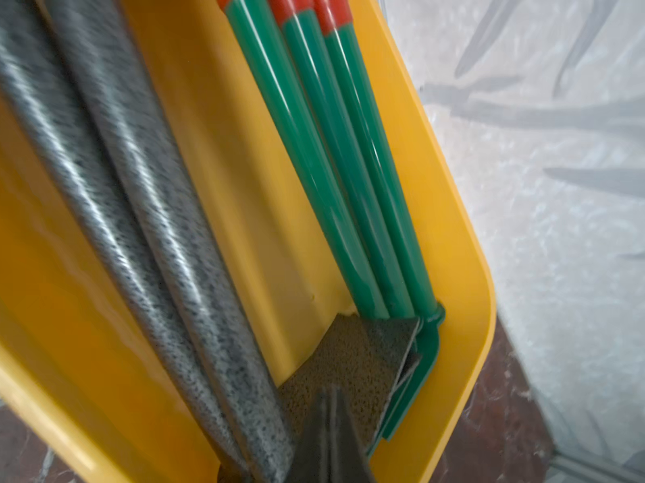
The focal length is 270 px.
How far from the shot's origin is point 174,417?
15.3 cm

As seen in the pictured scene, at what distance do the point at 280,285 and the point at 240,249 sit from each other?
3.8 centimetres

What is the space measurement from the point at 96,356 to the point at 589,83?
40.2cm

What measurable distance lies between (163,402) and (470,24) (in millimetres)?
391

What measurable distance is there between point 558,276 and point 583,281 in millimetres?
24

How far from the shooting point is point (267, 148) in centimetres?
20.5

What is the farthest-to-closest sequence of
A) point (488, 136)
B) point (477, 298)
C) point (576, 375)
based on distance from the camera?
point (576, 375) > point (488, 136) > point (477, 298)

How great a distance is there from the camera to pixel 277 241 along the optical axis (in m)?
0.20

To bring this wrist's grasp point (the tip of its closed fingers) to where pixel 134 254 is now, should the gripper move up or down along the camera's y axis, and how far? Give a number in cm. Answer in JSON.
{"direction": "up", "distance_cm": 4.6}

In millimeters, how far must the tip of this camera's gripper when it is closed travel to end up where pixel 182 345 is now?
68

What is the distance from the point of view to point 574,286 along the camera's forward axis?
330 millimetres

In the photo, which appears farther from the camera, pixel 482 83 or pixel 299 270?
pixel 482 83

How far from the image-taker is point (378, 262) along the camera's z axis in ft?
0.69

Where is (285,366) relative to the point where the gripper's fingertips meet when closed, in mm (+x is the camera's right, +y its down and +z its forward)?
(-29, 34, 103)

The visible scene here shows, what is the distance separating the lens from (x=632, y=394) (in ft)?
1.15

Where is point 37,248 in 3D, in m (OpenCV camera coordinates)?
(-0.138, 0.003, 0.134)

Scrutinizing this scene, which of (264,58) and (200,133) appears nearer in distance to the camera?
(264,58)

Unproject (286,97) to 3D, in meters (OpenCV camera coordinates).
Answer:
(-0.020, -0.074, 0.150)

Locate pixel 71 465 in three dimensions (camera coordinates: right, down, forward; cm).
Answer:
(-8.0, 6.7, 8.8)

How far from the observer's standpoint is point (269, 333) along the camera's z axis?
194mm

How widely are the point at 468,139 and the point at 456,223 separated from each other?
6.30 inches

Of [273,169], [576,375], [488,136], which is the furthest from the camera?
[576,375]

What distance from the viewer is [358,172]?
0.604ft

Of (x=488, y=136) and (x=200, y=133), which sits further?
(x=488, y=136)

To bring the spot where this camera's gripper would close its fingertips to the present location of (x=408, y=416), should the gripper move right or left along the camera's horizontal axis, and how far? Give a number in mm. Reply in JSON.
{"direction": "right", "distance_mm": 61}

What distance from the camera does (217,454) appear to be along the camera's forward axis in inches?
5.38

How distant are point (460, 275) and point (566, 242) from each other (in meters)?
0.18
